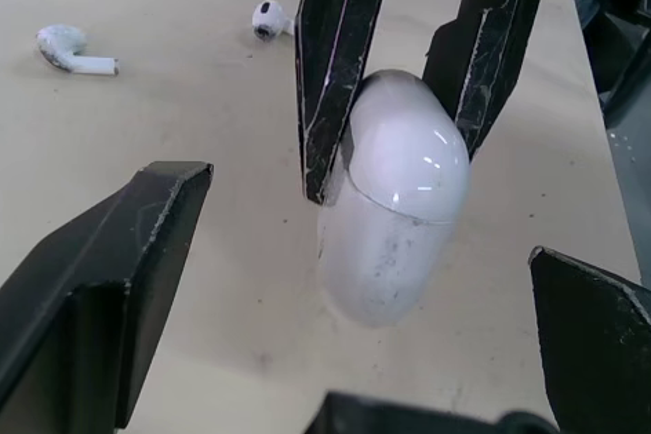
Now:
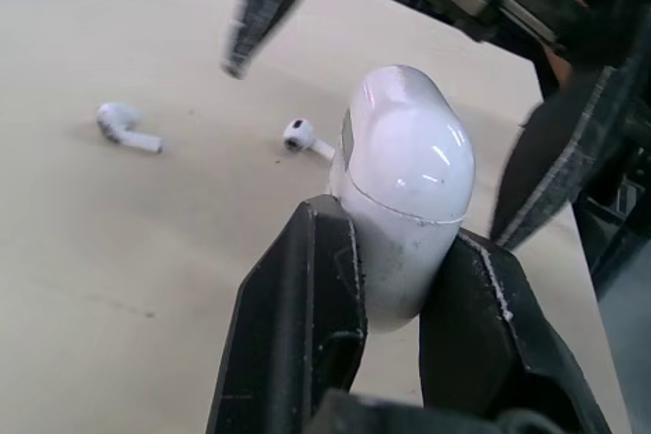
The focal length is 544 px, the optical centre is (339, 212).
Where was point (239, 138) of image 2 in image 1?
[201, 36]
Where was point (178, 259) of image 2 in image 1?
hidden
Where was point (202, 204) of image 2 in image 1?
[172, 129]
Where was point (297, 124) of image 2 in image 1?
[264, 8]
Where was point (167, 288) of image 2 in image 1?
hidden
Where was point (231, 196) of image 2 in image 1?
[202, 113]
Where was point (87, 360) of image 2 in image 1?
hidden
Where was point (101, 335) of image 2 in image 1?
hidden
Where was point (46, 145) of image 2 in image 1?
out of view
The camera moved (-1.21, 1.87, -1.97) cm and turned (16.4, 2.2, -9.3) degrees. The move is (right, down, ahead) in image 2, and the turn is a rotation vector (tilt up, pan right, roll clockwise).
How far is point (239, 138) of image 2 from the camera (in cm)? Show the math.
In image 1: (201, 36)
Lens distortion: small
Without the rotation = (201, 36) rotated by (-16.4, -2.2, 9.3) degrees = (203, 176)
Shift in y = 176 − 138 = 38 px
Pixels from centre = 176 − 212 = -36 px
Depth = (focal length × move down − pixels from centre × move ahead) / shift = (544 × 1.87 − (-36) × (-1.97)) / 38 = (1017.28 − 70.92) / 38 = 946.36 / 38 = 24.9 cm
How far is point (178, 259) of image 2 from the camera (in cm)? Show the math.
In image 1: hidden, so can't triangulate
Depth by eye ≈ 18.5 cm
